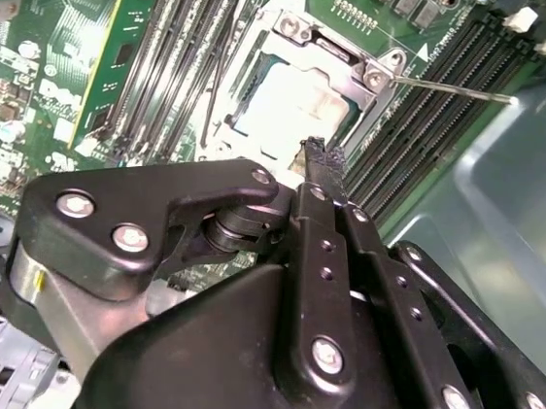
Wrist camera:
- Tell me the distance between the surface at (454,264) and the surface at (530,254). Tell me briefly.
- Around 0.037 m, point to point.
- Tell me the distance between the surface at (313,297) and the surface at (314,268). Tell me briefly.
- Around 0.010 m, point to point.
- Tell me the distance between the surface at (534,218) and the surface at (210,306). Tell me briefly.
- Around 0.146 m, point to point.
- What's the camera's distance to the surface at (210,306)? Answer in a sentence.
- I'd estimate 0.071 m.
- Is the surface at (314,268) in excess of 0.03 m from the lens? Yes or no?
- Yes.
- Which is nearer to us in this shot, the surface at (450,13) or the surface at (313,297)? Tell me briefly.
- Looks like the surface at (313,297).
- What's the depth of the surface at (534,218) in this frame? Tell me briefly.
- About 0.154 m.
